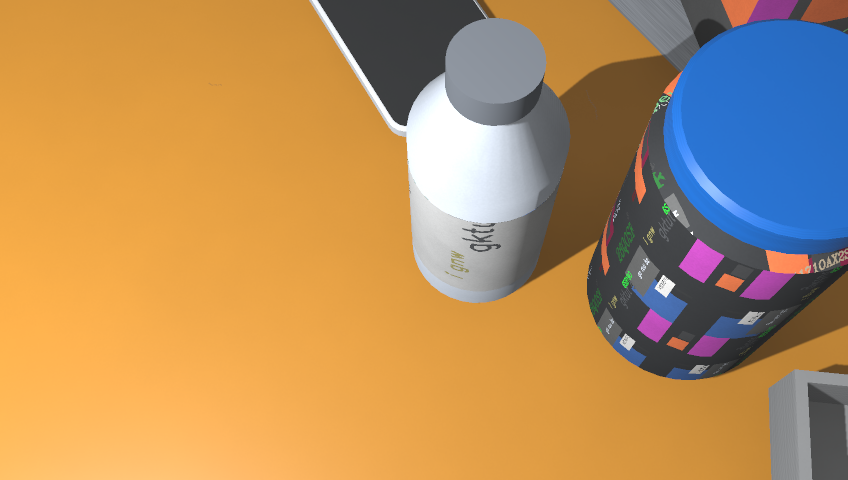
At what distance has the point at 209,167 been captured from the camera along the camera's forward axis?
427 millimetres

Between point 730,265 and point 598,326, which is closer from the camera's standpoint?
point 730,265

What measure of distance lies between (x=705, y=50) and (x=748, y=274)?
0.217 feet

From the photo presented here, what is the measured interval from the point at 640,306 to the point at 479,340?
0.268 ft

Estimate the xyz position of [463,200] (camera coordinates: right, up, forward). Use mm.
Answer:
(13, 13, 309)

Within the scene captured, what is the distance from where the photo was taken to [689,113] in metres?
0.264

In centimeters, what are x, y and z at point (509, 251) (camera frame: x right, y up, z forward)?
(3.2, -0.4, 35.0)

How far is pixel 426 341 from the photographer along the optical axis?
1.294ft

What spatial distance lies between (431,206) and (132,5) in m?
0.223

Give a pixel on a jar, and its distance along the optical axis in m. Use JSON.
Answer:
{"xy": [729, 202], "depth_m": 0.254}

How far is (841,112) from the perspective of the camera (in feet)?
0.865

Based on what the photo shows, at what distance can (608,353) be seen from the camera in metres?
0.392

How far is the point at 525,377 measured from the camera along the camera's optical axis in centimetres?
38.8

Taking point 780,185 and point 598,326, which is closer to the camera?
point 780,185

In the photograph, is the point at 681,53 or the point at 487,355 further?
the point at 681,53

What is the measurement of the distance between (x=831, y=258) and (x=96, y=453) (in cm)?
28.3

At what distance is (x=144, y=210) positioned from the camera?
419 mm

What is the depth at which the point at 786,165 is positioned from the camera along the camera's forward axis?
10.13 inches
